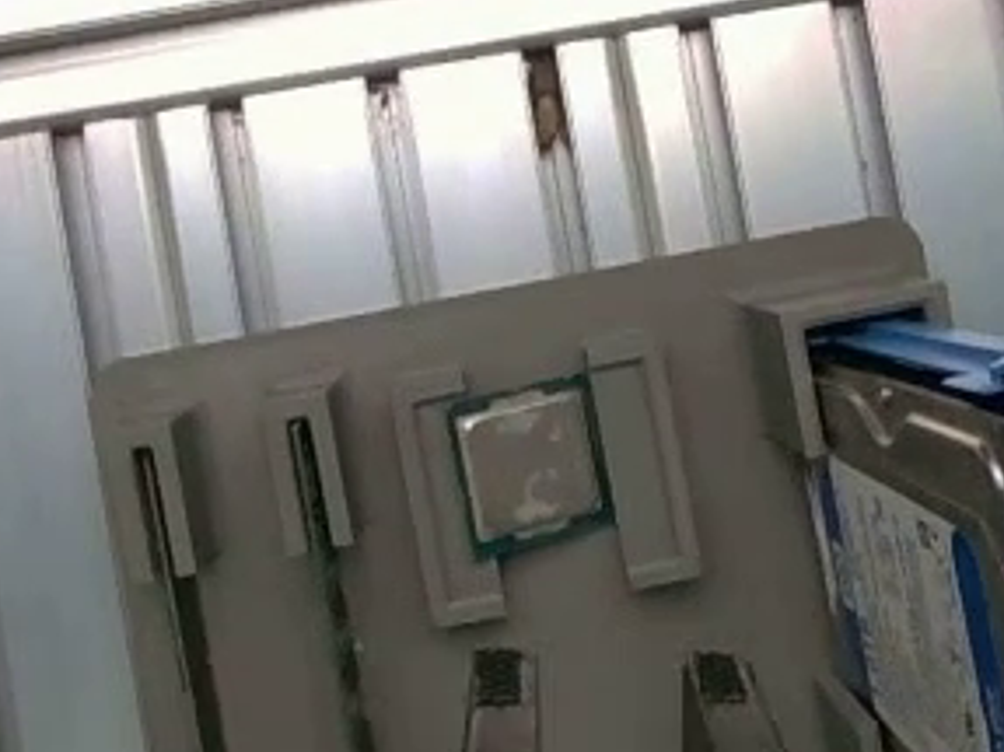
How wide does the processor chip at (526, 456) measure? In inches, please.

Something like 1.3 in.

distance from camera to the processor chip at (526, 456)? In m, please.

I'd say 0.330 m.

